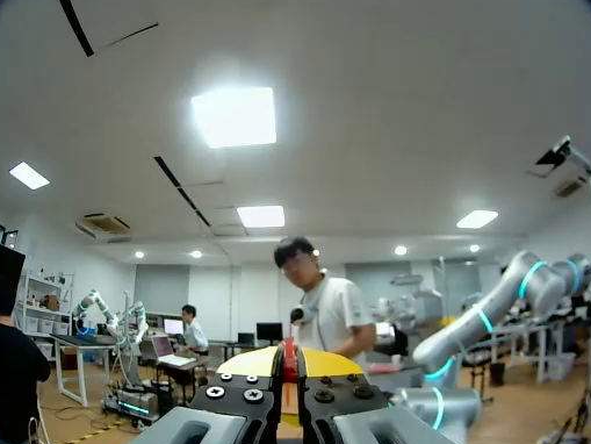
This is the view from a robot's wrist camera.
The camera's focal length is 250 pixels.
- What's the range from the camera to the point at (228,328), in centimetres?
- 477.9 cm
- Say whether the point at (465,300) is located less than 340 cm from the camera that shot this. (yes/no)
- No
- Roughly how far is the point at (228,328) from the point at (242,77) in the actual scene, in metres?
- 4.790 m
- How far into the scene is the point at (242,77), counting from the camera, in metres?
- 1.421 m
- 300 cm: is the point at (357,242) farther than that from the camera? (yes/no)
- Yes
